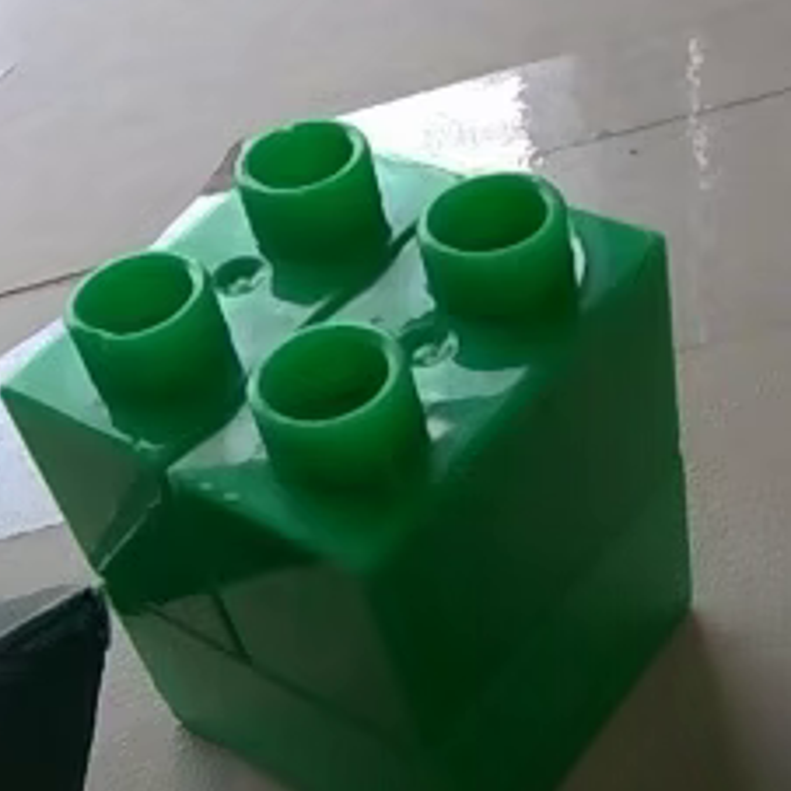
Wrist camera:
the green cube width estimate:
5.0 cm
